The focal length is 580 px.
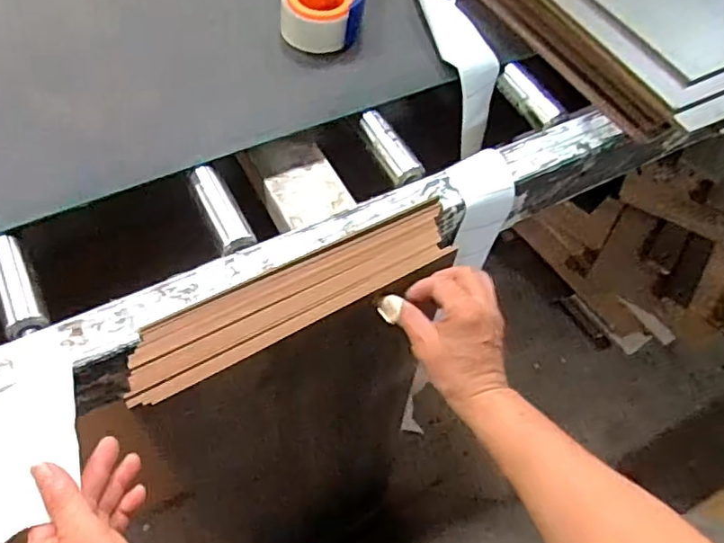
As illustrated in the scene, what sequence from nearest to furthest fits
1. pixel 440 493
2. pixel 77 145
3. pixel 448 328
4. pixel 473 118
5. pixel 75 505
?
pixel 75 505 < pixel 448 328 < pixel 77 145 < pixel 473 118 < pixel 440 493

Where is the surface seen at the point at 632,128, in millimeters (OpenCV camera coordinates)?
(297, -161, 685)

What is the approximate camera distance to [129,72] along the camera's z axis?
674mm

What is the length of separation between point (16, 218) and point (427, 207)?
1.282ft

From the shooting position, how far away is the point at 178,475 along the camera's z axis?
1183mm

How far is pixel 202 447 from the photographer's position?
121.3 centimetres

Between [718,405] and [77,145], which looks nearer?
[77,145]

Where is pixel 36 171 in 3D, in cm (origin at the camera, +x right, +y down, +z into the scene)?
(-33.2, -10.2, 54.8)

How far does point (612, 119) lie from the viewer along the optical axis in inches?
27.53

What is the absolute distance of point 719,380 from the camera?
148.5 cm

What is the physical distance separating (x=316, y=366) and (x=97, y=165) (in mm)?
803

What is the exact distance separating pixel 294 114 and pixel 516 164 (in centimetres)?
24.9

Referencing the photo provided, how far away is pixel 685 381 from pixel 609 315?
0.31 meters

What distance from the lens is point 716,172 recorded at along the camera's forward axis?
1.41 meters

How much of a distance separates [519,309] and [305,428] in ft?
2.16

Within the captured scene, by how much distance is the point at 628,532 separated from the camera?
35.2 cm

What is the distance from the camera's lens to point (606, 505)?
0.37m

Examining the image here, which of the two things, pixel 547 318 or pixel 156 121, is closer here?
pixel 156 121

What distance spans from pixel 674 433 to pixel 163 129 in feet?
4.61

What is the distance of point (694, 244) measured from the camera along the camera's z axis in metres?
1.43

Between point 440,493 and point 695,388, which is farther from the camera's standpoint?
point 695,388

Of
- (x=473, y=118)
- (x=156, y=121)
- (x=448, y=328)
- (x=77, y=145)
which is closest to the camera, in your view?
(x=448, y=328)

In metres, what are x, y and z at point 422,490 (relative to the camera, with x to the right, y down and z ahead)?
(0.119, 0.457, 1.243)
